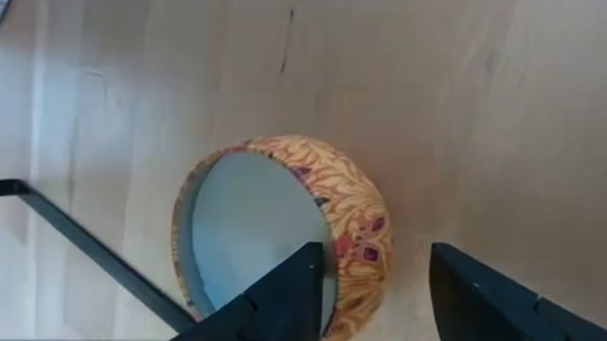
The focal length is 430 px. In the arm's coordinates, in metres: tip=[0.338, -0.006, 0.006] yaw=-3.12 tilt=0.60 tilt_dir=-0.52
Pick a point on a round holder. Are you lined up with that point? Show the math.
Round holder: at (287, 238)
Where the gripper would land, going straight down: (375, 260)
Gap right in the image ≈ -0.021 m
Gap up in the image ≈ 0.005 m
Image right, in the arm's axes = (cos(yaw), sin(yaw)) = (cos(-3.12), sin(-3.12)) = (-1.000, -0.022)
Image up, in the arm's axes = (-sin(yaw), cos(yaw)) = (0.022, -1.000)
Move = gap right * image right + gap up * image up = -0.021 * (-1.000, -0.022) + 0.005 * (0.022, -1.000) = (0.021, -0.005) m
Goal = tip + move = (0.338, -0.006) + (0.021, -0.005) = (0.359, -0.011) m
Length of the move = sqrt(0.021^2 + (-0.005)^2) = 0.022 m
Lined up (within 0.02 m)? 0.022 >= 0.02, so no
